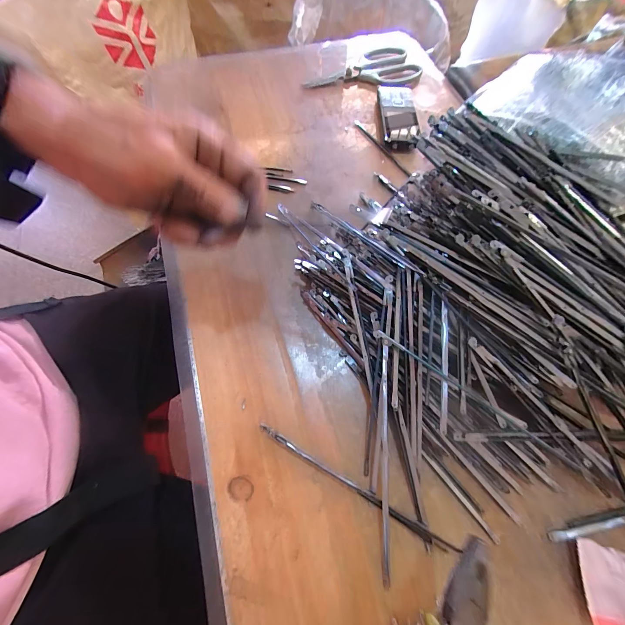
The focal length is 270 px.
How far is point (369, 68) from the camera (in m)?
0.44
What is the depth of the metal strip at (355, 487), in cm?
22.2
